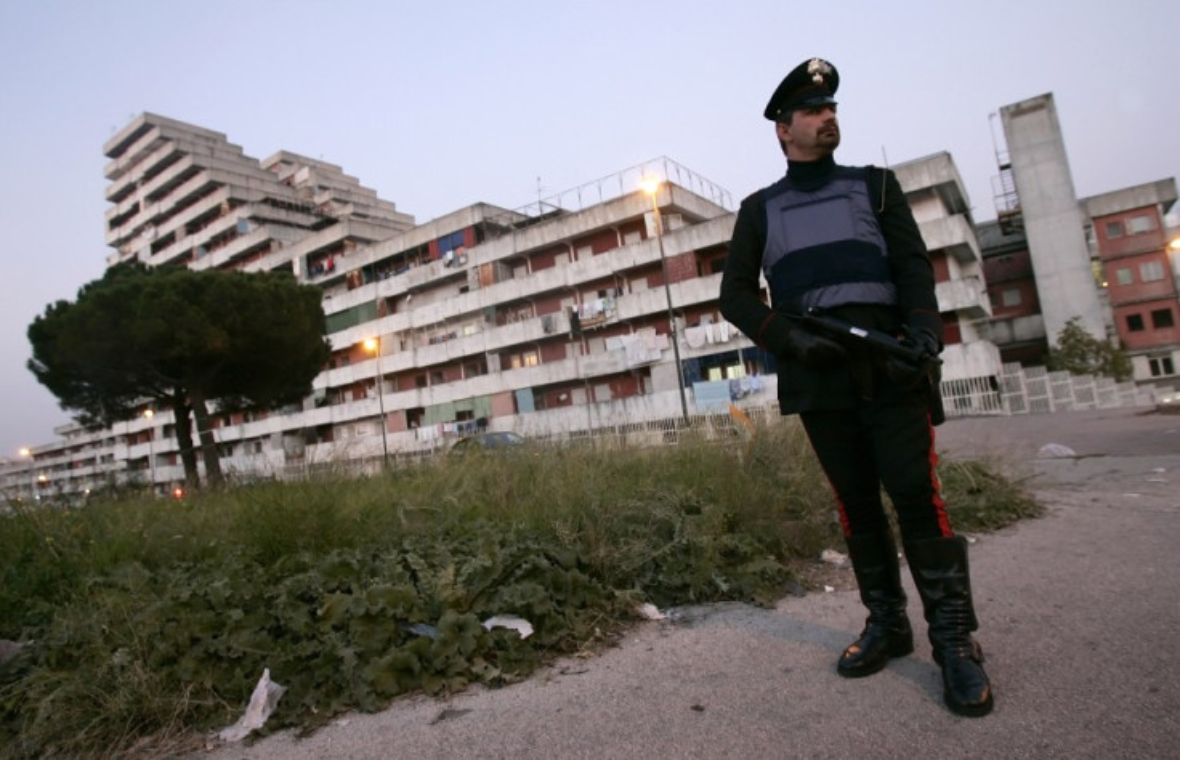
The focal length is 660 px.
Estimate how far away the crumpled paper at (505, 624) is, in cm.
285.9
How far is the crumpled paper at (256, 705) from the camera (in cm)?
247.1
